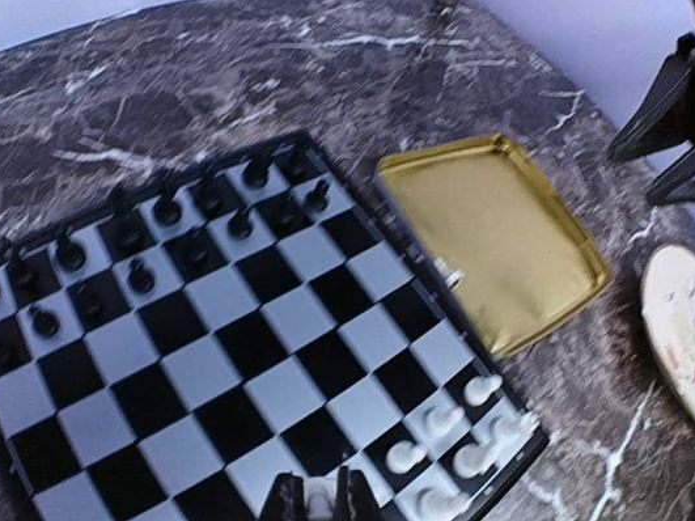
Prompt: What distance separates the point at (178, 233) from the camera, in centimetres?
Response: It's roughly 25.5 centimetres from the lens.

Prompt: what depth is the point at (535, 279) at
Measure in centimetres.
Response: The depth is 34.1 centimetres.

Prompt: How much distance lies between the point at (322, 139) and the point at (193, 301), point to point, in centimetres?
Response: ~17.9 centimetres

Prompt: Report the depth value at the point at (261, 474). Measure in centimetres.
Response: Approximately 20.2 centimetres.

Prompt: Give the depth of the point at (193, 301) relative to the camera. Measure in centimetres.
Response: Around 23.7 centimetres.

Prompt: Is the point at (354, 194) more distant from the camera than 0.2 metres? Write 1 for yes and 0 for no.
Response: 1

